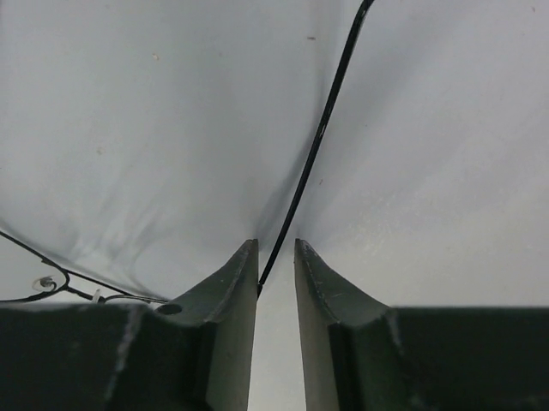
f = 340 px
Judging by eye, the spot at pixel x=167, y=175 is 15 cm from the camera.
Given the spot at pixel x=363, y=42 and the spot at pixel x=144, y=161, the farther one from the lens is the spot at pixel x=144, y=161.
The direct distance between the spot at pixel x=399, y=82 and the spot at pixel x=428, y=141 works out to 3 cm.
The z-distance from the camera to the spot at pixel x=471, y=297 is 16 cm.
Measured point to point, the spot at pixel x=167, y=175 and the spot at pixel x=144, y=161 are 1 cm apart.
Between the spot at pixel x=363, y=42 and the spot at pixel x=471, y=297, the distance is 13 cm.
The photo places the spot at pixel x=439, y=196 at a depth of 14 cm.
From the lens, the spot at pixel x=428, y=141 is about 14 cm away.
